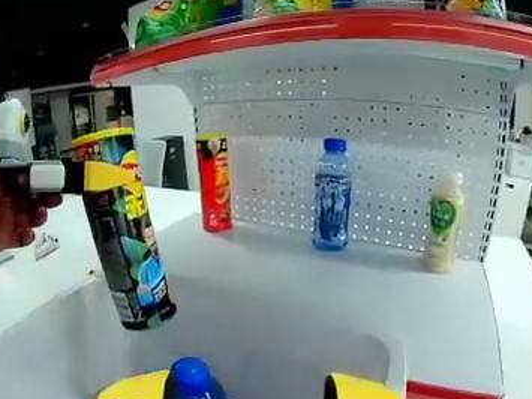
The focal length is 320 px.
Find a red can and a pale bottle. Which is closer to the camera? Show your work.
Red can: at (213, 182), depth ≈ 65.6 cm
Pale bottle: at (444, 228), depth ≈ 45.3 cm
Depths: 45.3 < 65.6
Closer to the camera: pale bottle
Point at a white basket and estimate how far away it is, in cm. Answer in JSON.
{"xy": [30, 366], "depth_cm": 29.8}
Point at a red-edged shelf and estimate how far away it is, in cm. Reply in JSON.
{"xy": [337, 32], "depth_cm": 26.3}
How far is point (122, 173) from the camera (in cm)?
26.4
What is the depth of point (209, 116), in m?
0.734
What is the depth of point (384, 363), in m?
0.253
